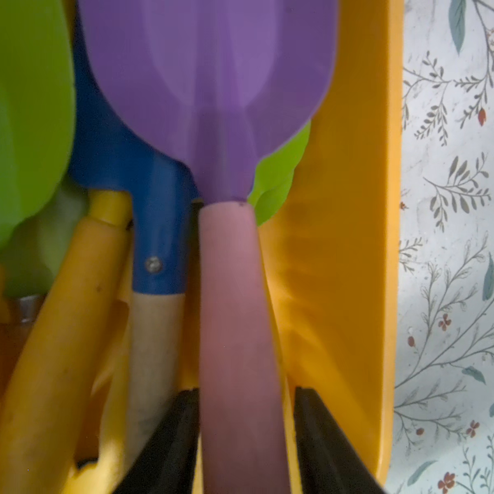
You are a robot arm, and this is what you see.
The lateral move that lines the hand up with the shovel at pixel (211,85) is 1 cm left.
Lining up the fingers on the storage box at pixel (353,256) means moving them 4 cm right and 4 cm up.
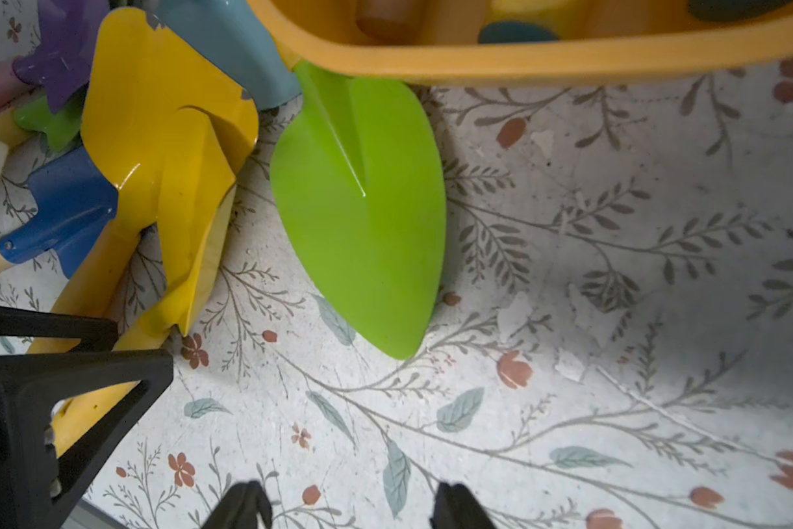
Lining up the fingers on the green shovel at pixel (361,213) means moving them 0 cm right and 2 cm up.
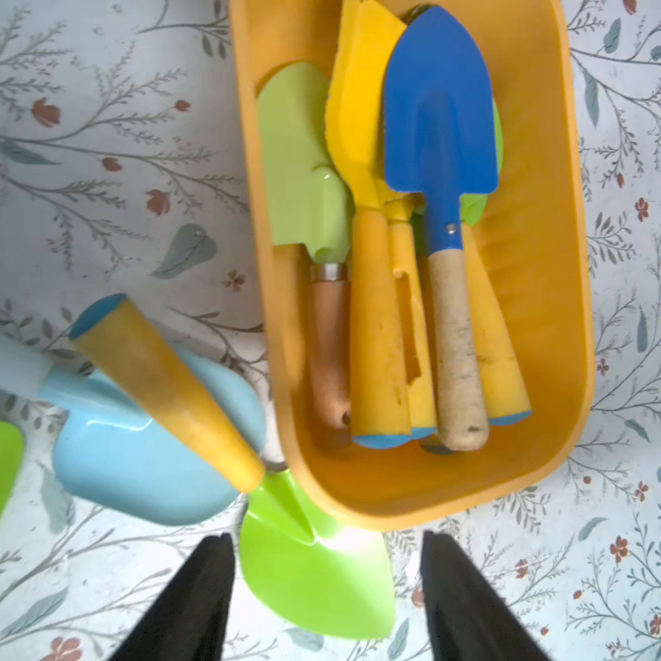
Lining up the fingers on the storage box at pixel (538,264) means moving them 12 cm right and 3 cm up.
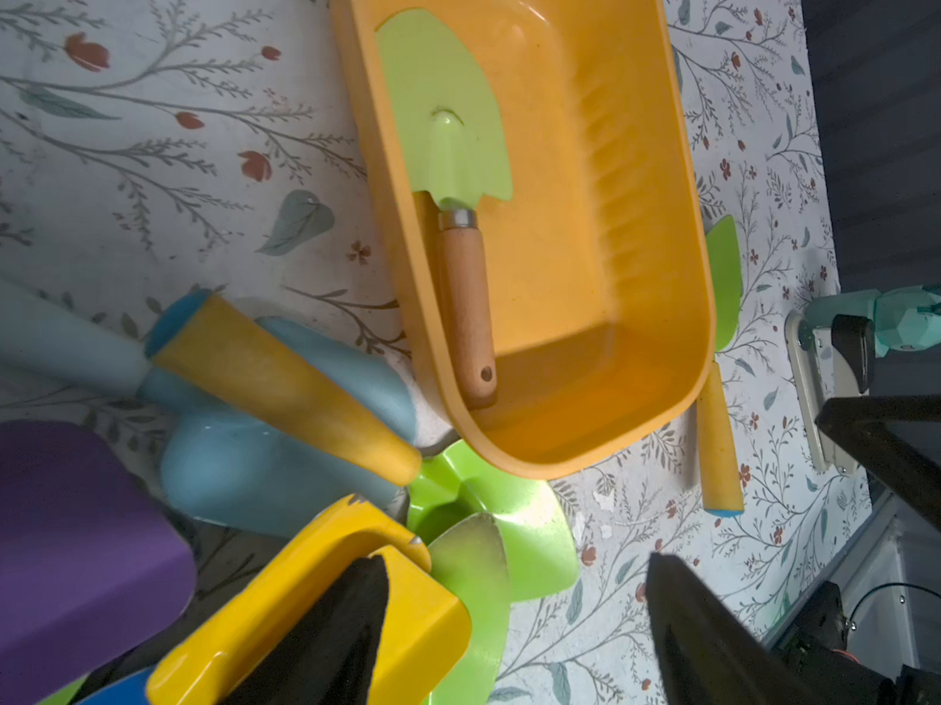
Lining up the fingers on the yellow toy at pixel (419,627) means moving them 4 cm left and 8 cm down.
